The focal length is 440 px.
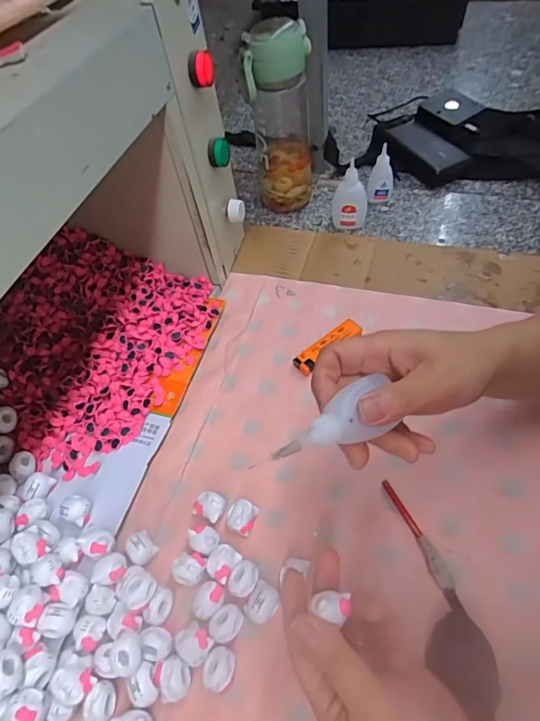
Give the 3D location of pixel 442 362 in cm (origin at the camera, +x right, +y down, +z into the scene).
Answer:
(10.1, 0.1, 25.6)

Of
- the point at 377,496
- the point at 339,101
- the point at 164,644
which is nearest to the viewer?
the point at 164,644

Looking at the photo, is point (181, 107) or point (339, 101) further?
point (339, 101)

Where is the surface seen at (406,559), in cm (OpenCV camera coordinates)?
(10.4, 15.2, 33.3)

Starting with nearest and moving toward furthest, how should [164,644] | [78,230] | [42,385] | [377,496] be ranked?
1. [164,644]
2. [377,496]
3. [42,385]
4. [78,230]

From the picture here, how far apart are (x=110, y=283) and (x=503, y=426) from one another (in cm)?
42.9

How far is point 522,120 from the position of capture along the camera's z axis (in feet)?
2.122

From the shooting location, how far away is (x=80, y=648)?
30.6 centimetres

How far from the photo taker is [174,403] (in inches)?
17.03

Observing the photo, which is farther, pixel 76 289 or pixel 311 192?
pixel 311 192

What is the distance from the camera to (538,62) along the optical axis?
76.9 cm

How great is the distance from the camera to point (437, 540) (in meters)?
0.343

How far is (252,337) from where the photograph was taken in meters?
0.485

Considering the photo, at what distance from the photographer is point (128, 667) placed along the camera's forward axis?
0.951ft

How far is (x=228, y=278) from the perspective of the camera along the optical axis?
54.8cm

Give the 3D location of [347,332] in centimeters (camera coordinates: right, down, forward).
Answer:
(8.2, -3.0, 46.3)

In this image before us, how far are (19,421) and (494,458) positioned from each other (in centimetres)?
44.2

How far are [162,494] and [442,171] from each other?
0.558m

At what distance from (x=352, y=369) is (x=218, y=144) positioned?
11.91 inches

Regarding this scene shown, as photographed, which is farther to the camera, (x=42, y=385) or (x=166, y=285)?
(x=166, y=285)

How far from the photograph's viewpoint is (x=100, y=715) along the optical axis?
11.31 inches

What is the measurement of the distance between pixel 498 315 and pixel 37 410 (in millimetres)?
484

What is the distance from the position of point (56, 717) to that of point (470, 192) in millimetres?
706
